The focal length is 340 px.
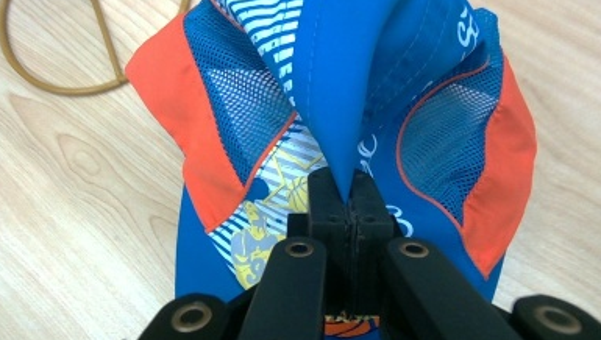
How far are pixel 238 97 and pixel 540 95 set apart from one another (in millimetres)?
193

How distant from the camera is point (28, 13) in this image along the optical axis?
0.276 m

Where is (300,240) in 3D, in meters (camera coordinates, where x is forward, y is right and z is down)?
(0.073, 0.000, 0.015)

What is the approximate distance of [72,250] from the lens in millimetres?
229

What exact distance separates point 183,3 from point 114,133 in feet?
0.360

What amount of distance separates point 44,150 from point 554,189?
0.341 meters

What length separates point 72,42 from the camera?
265mm

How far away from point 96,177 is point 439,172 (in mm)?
223

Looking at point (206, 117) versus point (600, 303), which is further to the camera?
point (600, 303)

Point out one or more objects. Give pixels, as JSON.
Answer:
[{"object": "blue cap", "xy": [345, 86]}]

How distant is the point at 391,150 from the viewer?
0.136 meters

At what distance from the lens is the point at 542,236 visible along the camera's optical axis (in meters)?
0.193

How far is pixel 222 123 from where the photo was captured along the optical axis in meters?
0.139

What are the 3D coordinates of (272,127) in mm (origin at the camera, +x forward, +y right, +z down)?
(133, -11, -17)

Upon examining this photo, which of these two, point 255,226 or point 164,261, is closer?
point 255,226

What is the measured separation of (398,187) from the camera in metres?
0.134

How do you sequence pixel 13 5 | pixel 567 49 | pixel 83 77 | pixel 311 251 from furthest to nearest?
pixel 13 5 → pixel 83 77 → pixel 567 49 → pixel 311 251

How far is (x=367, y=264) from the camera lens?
79 millimetres
